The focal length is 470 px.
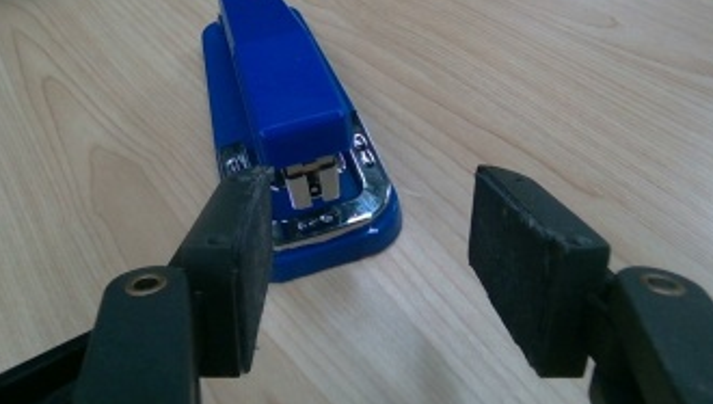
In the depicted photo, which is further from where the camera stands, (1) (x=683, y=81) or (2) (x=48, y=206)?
(1) (x=683, y=81)

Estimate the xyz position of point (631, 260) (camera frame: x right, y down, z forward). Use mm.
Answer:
(89, 19, 157)

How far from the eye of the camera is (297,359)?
141 millimetres

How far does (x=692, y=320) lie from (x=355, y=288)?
0.101 metres

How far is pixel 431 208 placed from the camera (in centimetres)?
16.9

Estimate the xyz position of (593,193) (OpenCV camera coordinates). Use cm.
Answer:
(8.5, -0.3, 17.2)

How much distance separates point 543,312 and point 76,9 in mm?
276

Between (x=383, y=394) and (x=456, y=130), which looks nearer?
(x=383, y=394)

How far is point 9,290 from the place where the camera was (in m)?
0.155

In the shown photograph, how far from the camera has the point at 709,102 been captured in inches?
7.66

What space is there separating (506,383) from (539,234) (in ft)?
0.253

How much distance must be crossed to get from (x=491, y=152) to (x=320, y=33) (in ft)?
0.339

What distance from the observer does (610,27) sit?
22.3cm

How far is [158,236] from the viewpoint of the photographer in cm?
16.5

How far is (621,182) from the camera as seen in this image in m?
0.174

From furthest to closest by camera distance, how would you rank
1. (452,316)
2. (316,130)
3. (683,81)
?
(683,81) > (452,316) > (316,130)

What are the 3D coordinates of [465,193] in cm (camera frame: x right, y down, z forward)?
(3.9, -0.3, 17.3)

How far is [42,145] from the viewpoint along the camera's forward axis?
0.190m

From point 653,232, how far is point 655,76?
81 millimetres

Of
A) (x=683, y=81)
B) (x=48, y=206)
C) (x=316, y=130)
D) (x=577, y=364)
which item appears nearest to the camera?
(x=577, y=364)

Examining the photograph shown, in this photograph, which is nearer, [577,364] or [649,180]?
[577,364]

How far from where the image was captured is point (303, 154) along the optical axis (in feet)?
0.432

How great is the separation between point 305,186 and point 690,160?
14.4 centimetres
